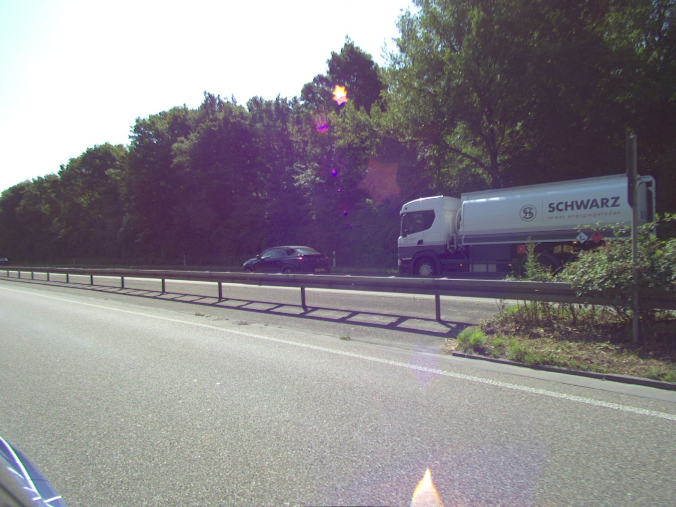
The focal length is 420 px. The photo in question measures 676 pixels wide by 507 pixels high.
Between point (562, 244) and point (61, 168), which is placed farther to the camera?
point (61, 168)

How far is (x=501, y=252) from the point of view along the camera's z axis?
46.8 feet

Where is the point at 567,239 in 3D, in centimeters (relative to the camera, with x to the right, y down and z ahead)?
(689, -40, 1243)

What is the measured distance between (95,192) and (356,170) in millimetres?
58835

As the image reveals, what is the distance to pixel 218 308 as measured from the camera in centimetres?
1232

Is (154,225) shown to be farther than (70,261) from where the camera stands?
No

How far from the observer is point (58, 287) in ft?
76.3

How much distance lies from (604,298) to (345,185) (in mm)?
26210

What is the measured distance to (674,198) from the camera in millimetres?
10763

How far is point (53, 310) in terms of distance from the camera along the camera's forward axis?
13.3 meters

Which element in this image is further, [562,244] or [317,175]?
[317,175]

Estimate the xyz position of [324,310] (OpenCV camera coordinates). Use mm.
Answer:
(-325, 1358, 10330)

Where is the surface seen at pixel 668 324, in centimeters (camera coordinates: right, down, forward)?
(428, 89, 531)

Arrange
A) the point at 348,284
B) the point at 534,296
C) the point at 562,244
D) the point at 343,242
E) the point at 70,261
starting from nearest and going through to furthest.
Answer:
the point at 534,296
the point at 348,284
the point at 562,244
the point at 343,242
the point at 70,261

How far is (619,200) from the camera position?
38.4 ft

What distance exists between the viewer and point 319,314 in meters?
10.0

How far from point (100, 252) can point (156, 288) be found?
182 feet

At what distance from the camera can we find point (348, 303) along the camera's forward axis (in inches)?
429

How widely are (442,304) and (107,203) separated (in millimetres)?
69053

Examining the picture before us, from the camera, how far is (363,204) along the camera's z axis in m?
29.1

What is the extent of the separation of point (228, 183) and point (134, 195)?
12.4 metres

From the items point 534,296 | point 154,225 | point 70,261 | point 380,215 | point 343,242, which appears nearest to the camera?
point 534,296

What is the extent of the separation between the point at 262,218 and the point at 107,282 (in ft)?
50.9
